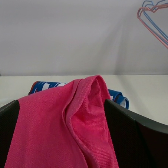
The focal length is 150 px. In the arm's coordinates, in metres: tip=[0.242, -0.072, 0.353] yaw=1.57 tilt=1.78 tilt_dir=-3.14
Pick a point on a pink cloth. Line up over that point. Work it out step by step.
Pink cloth: at (61, 125)
Where the gripper would land: (61, 160)
Gap right in the image: about 0.000 m
Gap up in the image: about 0.050 m
Image right, in the arm's axes = (cos(yaw), sin(yaw)) = (cos(1.57), sin(1.57)) = (0.001, 1.000)
Image up, in the arm's axes = (-sin(yaw), cos(yaw)) = (-1.000, 0.001)
Move = gap right * image right + gap up * image up = 0.000 * (0.001, 1.000) + 0.050 * (-1.000, 0.001) = (-0.050, 0.000) m
Target = tip + move = (0.242, -0.072) + (-0.050, 0.000) = (0.192, -0.072) m
Length of the move = sqrt((-0.050)^2 + 0.000^2) = 0.050 m
Lined up already (within 0.02 m)? 0.050 >= 0.02, so no
